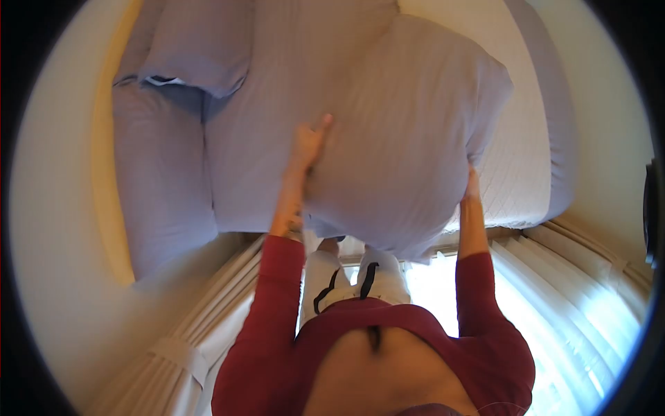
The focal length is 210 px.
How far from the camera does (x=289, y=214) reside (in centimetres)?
36.3

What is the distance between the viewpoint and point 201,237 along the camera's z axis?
68.5 centimetres

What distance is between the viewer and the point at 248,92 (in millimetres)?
581

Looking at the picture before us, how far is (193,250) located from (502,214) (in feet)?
3.808

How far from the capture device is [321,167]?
38.3 centimetres

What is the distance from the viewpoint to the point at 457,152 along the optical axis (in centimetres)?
34.6

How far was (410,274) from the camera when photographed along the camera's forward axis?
1075 mm

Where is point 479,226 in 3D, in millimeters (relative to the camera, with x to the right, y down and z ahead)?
(309, 28, 378)

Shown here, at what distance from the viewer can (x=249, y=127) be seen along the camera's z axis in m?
0.607

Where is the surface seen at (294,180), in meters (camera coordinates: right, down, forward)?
(-0.070, -0.058, 0.370)

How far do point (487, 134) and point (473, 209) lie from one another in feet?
0.585

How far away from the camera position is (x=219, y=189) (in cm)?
66.8

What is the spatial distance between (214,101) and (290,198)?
562mm

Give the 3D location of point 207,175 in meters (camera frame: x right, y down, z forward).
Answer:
(-0.446, -0.133, 0.649)

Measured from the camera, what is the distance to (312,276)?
69.7cm

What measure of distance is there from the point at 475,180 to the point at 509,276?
0.806 meters

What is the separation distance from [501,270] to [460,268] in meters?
0.801
